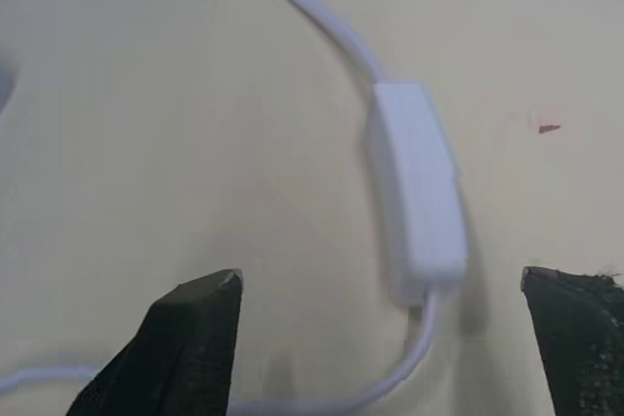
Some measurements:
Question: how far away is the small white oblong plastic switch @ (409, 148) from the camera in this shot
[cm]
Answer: about 13.1 cm

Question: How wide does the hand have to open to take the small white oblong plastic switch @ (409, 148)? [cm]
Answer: about 2.1 cm

